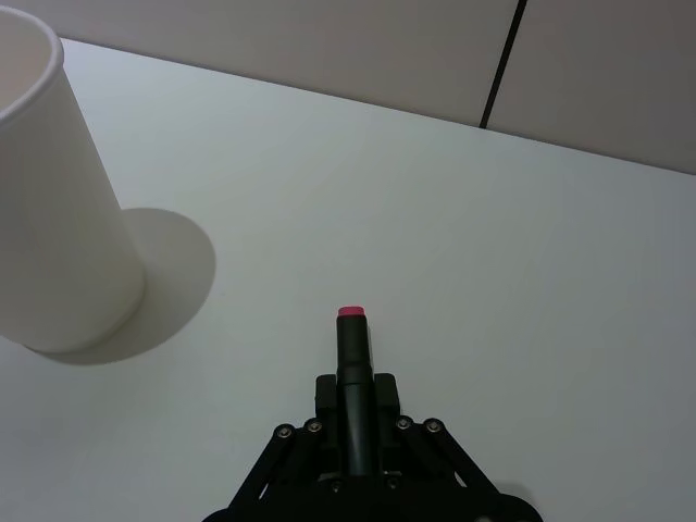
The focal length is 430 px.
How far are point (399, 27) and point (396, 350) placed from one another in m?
0.200

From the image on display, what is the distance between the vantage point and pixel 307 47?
0.297 metres

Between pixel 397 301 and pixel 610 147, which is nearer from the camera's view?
pixel 397 301

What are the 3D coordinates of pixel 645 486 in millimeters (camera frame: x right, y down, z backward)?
(114, 86, -162)

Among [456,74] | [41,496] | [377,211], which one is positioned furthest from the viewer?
[456,74]

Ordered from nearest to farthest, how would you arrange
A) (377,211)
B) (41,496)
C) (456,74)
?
(41,496), (377,211), (456,74)

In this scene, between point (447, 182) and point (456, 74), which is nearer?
point (447, 182)

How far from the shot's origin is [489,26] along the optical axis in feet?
0.808

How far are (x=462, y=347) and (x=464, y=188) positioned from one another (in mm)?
97

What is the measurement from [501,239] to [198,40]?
26.6 cm

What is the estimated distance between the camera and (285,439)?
138mm

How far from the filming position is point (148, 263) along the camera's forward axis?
222 millimetres

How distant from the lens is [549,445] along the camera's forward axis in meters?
0.170

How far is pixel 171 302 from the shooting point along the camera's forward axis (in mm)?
210

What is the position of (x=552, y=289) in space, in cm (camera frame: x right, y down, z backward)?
(10.2, 1.4, -20.9)

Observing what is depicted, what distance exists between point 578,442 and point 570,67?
206 millimetres

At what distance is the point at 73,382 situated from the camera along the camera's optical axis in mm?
187

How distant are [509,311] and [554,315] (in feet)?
0.068

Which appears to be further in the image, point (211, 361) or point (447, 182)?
point (447, 182)

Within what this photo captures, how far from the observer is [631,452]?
168 mm

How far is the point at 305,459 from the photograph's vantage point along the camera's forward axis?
0.131 metres

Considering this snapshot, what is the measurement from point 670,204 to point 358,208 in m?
0.173

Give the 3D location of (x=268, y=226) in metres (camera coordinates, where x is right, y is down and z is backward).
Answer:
(-0.042, -0.019, -0.234)
